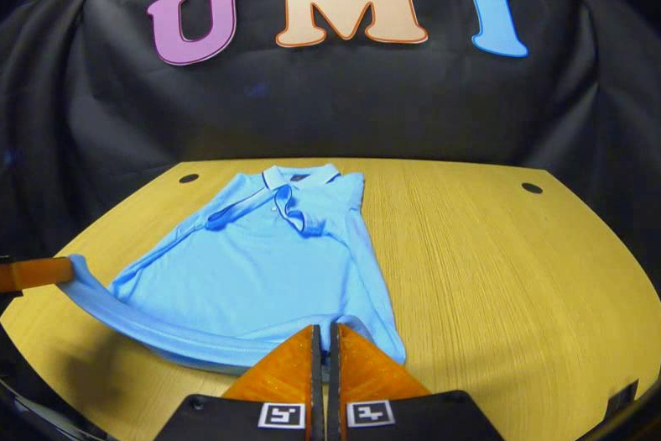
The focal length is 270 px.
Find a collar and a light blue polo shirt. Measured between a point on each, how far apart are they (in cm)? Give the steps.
Collar: pixel (278, 175), depth ≈ 58.0 cm
Light blue polo shirt: pixel (262, 270), depth ≈ 32.7 cm
Gap across the image ≈ 17.9 cm
Depth gap = 58.0 − 32.7 = 25.3 cm
Straight-line distance = √(gap across the image² + depth gap²) = √(17.9² + 25.3²) = 31.0 cm
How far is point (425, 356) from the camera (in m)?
0.208
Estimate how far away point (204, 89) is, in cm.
58.5
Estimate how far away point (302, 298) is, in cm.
28.6
